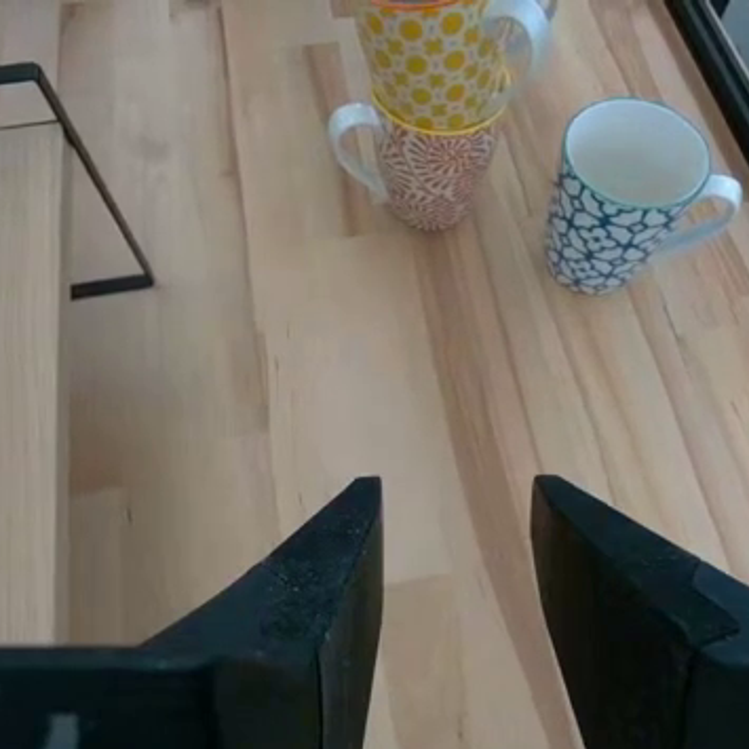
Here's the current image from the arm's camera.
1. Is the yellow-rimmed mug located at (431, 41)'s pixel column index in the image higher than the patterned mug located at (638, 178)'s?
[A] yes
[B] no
B
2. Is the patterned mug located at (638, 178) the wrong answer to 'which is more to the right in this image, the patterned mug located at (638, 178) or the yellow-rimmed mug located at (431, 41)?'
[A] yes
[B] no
B
